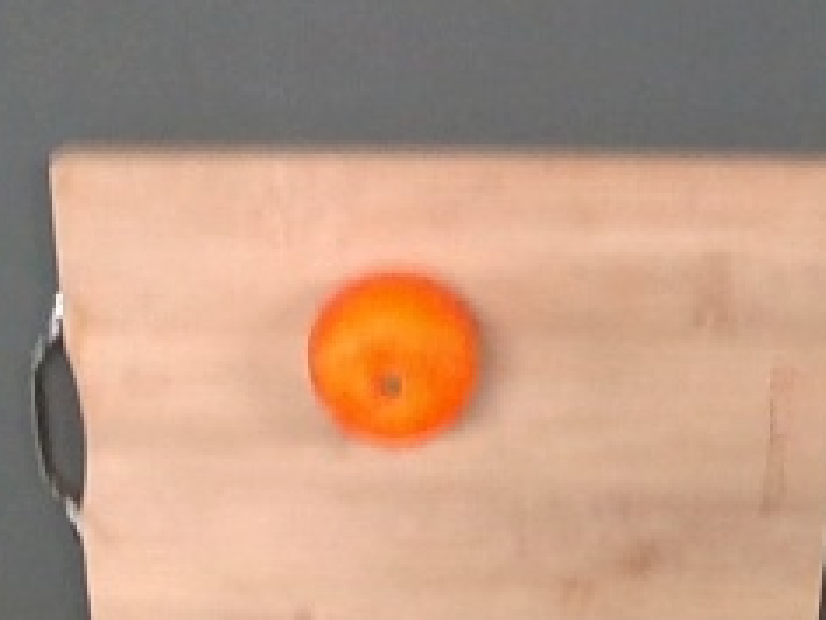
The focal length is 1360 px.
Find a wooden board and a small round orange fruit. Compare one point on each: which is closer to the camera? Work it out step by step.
Wooden board: at (614, 523), depth ≈ 59.6 cm
Small round orange fruit: at (397, 334), depth ≈ 51.5 cm
Compare the depths: 51.5 < 59.6
Closer: small round orange fruit
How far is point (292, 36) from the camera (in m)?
0.545
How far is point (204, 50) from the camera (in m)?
0.547
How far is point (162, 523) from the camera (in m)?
0.601
